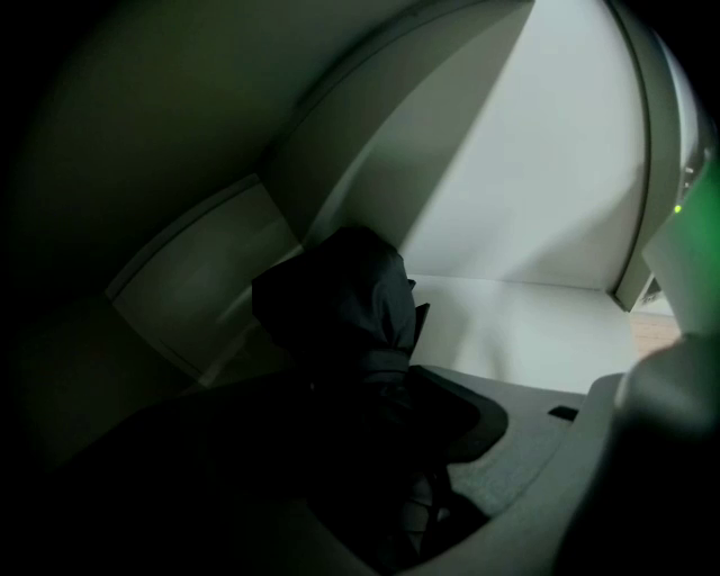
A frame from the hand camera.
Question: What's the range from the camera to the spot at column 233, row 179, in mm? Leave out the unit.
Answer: 191

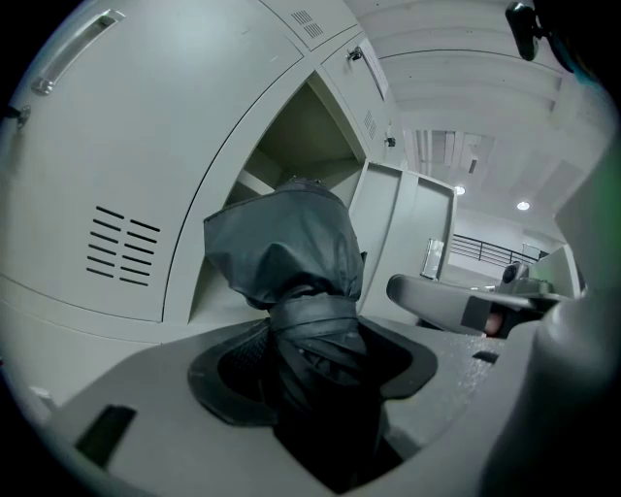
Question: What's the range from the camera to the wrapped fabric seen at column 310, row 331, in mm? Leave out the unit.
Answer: 77

